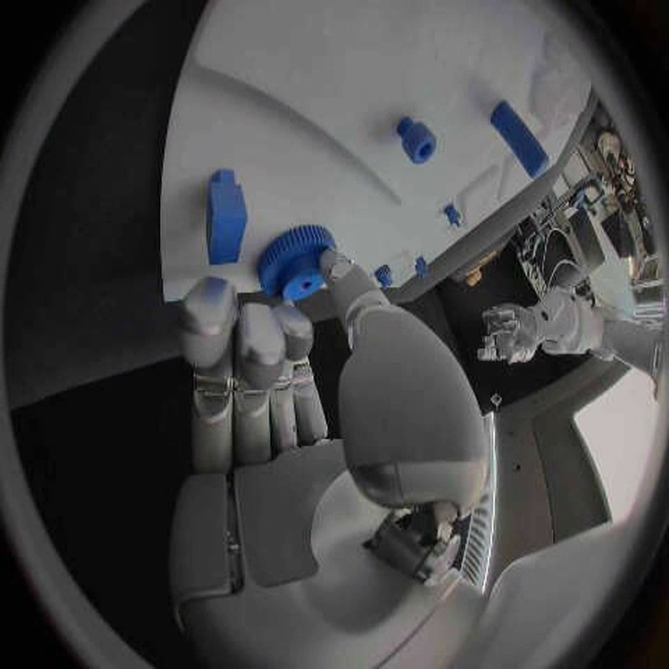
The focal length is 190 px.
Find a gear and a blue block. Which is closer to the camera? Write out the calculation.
Gear: at (294, 259), depth: about 11.7 cm
Blue block: at (226, 215), depth: about 5.1 cm
Compare the depths: 5.1 < 11.7
Closer to the camera: blue block
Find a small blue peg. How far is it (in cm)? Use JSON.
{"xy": [416, 140], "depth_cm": 5.4}
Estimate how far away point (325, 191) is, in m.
0.094
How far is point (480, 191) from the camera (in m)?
0.140
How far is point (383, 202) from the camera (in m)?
0.123
